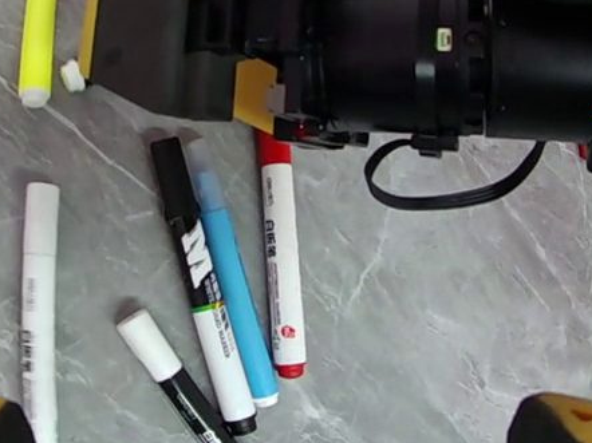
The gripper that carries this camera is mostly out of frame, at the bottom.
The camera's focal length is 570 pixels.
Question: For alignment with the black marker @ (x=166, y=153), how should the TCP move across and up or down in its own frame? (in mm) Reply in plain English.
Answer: To center the black marker @ (x=166, y=153) on the tool axis, the gripper moves 53 millimetres left and 31 millimetres down.

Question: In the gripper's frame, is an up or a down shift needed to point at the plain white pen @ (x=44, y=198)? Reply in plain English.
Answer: To aim directly at the plain white pen @ (x=44, y=198), the end effector must shift, in its own frame, down.

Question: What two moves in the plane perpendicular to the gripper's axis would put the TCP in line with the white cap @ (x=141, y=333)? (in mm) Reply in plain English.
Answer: The alignment correction needed for the white cap @ (x=141, y=333) in the gripper frame is 61 millimetres left and 90 millimetres down.

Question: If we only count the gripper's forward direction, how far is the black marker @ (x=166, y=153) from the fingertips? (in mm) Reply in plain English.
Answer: The gripper's remaining advance to be level with the black marker @ (x=166, y=153) is 174 millimetres.

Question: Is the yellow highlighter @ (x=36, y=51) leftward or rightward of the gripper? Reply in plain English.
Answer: The yellow highlighter @ (x=36, y=51) is positioned to the gripper's left.

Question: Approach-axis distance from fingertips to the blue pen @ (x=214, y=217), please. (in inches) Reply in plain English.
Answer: The blue pen @ (x=214, y=217) lies ahead of the gripper tips, along the gripper axis, by 6.4 inches.

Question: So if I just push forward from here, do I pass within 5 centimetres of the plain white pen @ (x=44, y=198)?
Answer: nope

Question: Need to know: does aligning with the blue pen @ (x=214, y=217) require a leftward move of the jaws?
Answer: yep

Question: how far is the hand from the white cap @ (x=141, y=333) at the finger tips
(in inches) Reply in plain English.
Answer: The distance separating the white cap @ (x=141, y=333) from the fingertips is 6.2 inches.

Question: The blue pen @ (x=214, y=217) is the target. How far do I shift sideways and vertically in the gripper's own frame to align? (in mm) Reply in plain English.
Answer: In gripper coordinates, pointing the fingers straight at the blue pen @ (x=214, y=217) calls for a shift of 31 millimetres left and 59 millimetres down.

